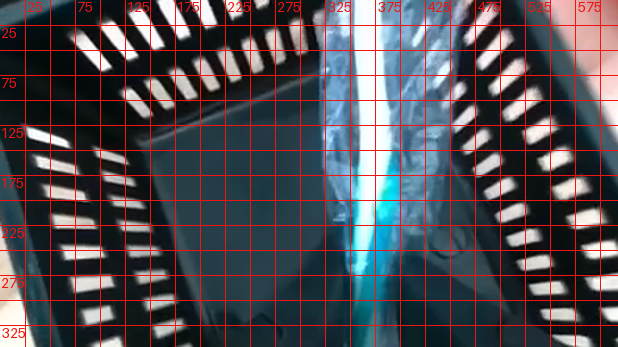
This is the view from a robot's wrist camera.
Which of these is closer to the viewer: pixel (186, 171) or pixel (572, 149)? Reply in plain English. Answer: The closer one is pixel (572, 149).
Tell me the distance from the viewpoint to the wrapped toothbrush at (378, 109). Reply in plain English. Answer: Its depth is about 8.6 centimetres.
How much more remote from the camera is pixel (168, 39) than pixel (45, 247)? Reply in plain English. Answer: Something like 2.9 centimetres.
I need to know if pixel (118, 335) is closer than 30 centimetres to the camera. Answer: yes
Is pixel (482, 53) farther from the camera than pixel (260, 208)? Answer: no
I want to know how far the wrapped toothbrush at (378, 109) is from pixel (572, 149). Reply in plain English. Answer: Straight line: 4.0 centimetres.
